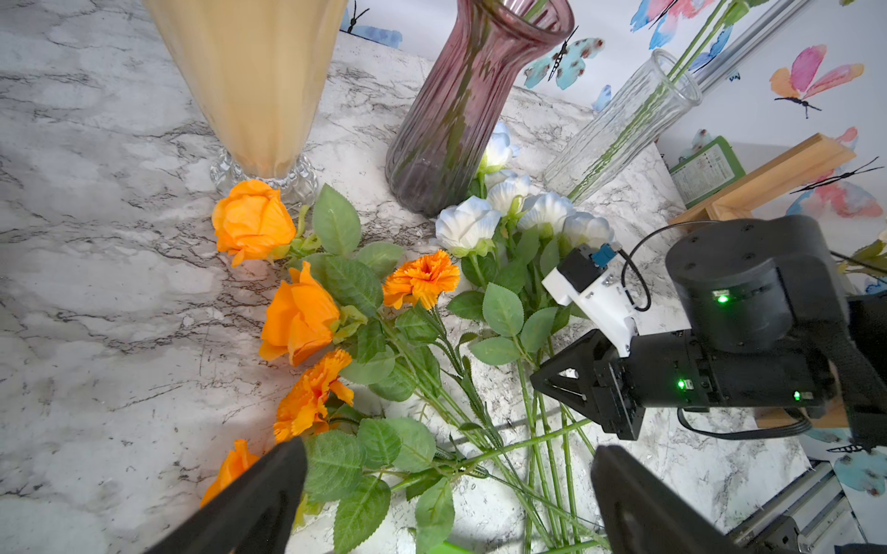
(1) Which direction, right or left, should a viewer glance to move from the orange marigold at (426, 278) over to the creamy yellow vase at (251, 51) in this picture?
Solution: left
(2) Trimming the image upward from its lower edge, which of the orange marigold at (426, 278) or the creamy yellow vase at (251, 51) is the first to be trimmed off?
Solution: the orange marigold
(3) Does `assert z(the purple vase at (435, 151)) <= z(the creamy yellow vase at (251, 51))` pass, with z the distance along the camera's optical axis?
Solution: no
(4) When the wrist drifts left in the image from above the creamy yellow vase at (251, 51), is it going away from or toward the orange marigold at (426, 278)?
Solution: away from
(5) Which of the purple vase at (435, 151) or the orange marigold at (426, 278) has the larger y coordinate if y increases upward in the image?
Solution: the purple vase
